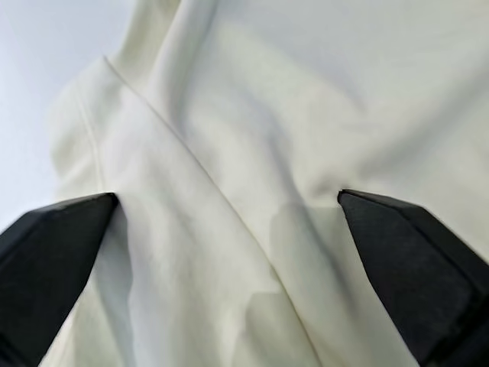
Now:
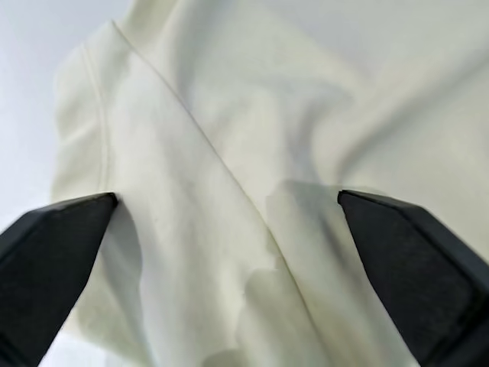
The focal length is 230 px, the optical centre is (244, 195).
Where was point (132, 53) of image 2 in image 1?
[124, 87]
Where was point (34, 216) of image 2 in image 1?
on the gripper
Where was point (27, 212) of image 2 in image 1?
on the gripper
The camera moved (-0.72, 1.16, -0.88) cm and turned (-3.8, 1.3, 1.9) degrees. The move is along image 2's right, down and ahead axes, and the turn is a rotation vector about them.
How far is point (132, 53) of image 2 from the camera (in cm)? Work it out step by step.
Match in image 1: (124, 87)
Lens distortion: small
Without the rotation = (124, 87) rotated by (3.8, -1.3, -1.9) degrees = (109, 71)
Disparity in x = 109 − 132 = -23 px
Pixels from centre = 109 − 244 = -135 px
Depth = (focal length × move right − pixels from centre × move ahead) ÷ disparity = (230 × (-0.72) − (-135) × (-0.88)) ÷ (-23) = (-165.6 − 118.8) ÷ (-23) = -284.4 ÷ (-23) = 12.4 cm
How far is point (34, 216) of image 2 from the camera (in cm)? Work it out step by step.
Match in image 1: it moves with the camera, so can't triangulate
Depth ≈ 6.3 cm
